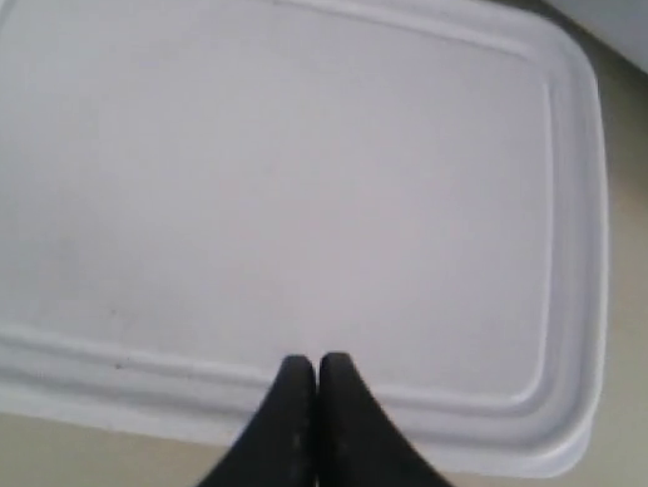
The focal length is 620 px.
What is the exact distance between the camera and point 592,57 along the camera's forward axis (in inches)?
11.08

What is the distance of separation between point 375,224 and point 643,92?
13.9cm

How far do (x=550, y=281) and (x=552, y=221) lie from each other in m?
0.03

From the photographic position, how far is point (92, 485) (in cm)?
19.3

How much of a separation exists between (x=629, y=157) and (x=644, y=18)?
6.2cm

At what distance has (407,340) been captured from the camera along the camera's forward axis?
0.23 metres

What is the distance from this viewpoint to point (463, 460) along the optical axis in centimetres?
21.1

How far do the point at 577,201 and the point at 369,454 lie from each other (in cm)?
20.2

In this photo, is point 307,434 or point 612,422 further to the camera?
point 612,422

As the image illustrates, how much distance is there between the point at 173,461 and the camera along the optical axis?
0.655 feet

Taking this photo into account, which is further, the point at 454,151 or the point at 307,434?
the point at 454,151

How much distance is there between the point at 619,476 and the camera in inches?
8.56

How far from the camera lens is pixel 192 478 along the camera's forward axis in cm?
19.9

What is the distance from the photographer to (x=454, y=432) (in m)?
0.21

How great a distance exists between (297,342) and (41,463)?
0.09 metres

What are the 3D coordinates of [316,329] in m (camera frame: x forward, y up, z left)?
(0.220, -0.031, 0.003)

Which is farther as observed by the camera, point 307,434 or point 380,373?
point 380,373

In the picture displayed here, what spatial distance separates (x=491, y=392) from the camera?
22.3 cm

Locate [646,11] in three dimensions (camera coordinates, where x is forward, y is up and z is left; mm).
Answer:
(221, 82, -114)

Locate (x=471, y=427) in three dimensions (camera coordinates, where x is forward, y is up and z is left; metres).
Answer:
(0.216, -0.063, -0.051)
